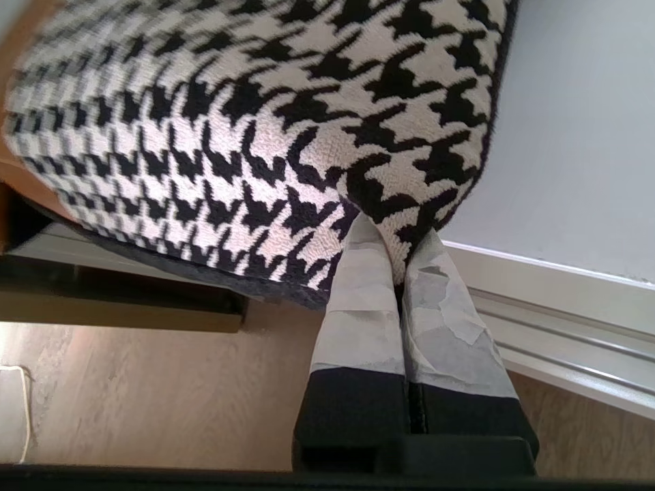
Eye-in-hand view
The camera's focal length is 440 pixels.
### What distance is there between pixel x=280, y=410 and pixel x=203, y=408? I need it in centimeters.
~22.8 cm

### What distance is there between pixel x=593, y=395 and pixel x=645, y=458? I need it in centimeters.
~10.4 cm

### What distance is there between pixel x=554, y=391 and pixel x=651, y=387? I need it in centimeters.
~13.3 cm

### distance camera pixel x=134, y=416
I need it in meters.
~1.152 m

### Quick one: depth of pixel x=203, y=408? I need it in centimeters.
~102.0 cm

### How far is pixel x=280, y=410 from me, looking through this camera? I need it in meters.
~0.898 m

